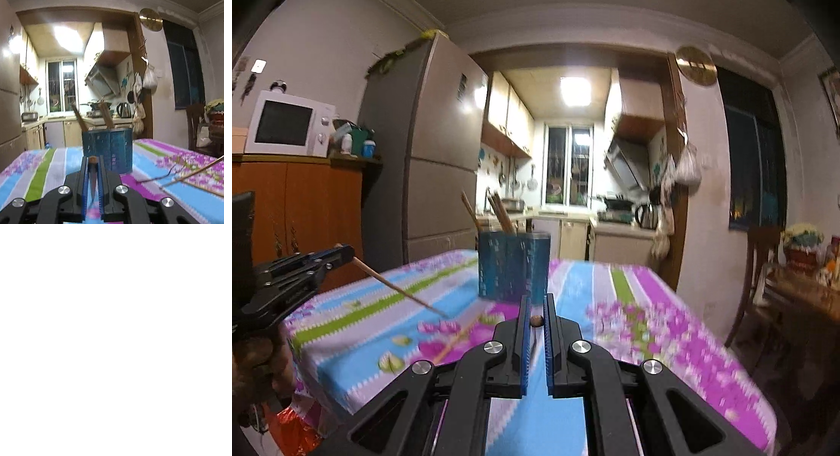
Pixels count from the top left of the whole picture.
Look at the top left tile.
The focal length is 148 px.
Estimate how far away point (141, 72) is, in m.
1.52
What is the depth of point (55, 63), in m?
3.42
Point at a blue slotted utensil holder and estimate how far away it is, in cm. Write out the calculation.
Location: (108, 150)
Endpoints: (83, 151), (132, 150)
Span in the image = √((132 - 83)² + (151 - 150)²) = 49 px
Real span ≈ 14.4 cm
Depth = focal length × real span / span in the image = 148 × 14.4 / 49 = 43.5 cm
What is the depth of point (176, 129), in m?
1.60
